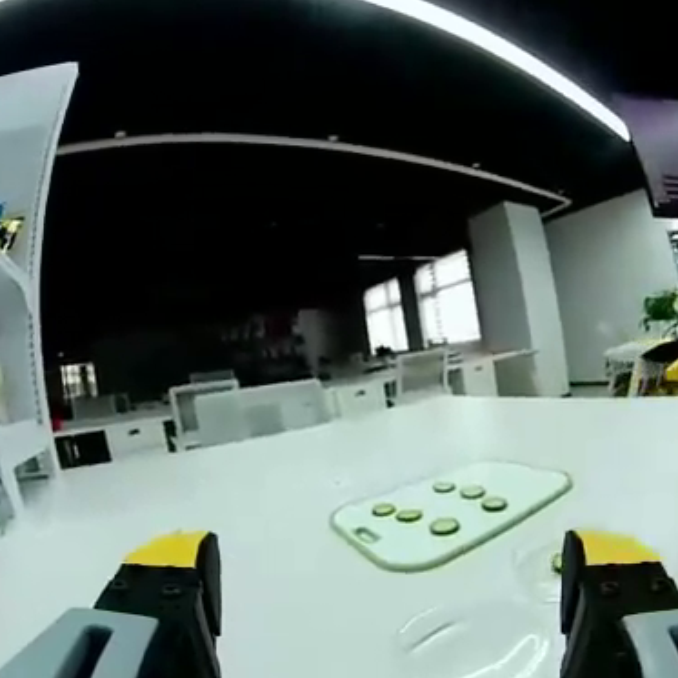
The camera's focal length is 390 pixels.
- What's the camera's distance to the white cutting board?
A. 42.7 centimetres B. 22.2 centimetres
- A. 42.7 centimetres
